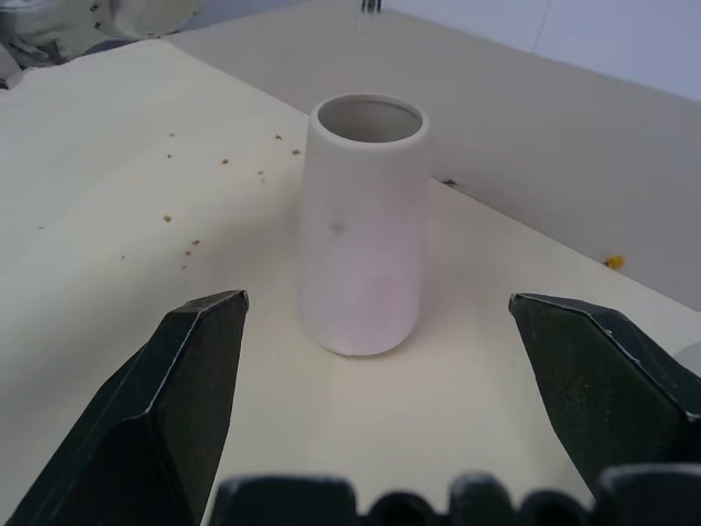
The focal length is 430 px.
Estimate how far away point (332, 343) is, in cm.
26.2
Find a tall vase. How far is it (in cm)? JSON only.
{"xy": [368, 163], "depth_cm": 18.5}
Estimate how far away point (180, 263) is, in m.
0.317
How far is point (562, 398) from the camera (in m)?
0.082
